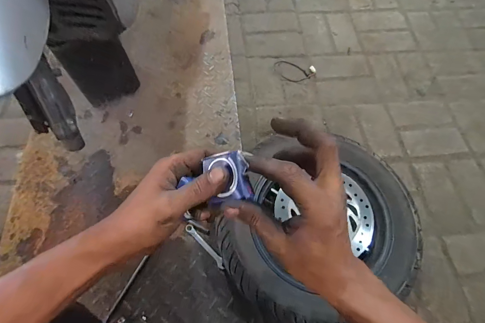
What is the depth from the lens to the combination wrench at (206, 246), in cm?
63.5
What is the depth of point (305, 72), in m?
0.89
